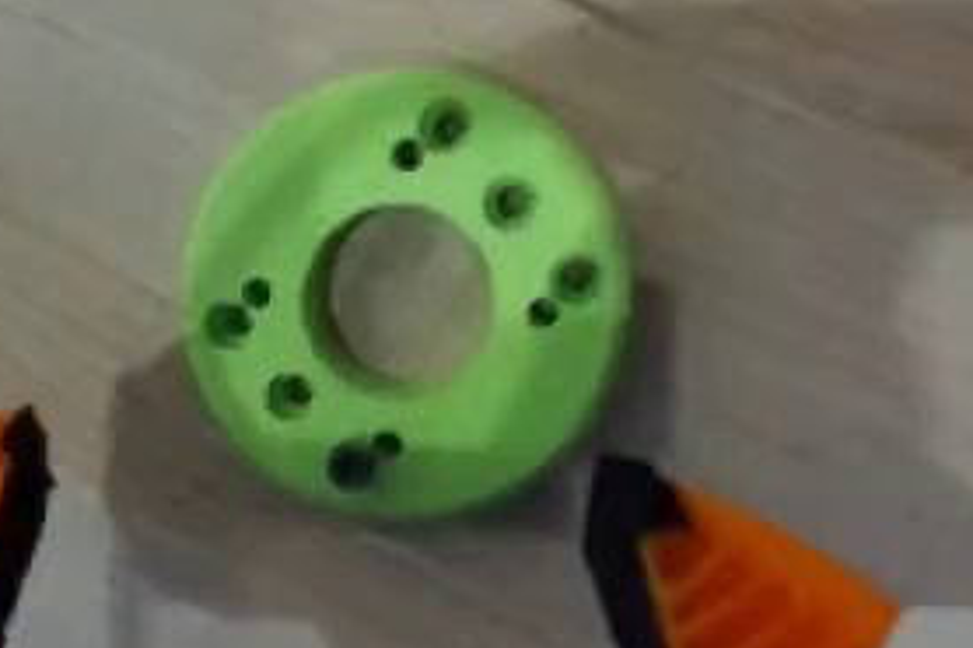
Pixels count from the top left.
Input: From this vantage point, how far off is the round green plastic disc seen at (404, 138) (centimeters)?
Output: Looks like 24.3 centimeters.
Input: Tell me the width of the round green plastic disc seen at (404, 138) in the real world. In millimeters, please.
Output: I'd estimate 87 millimeters.
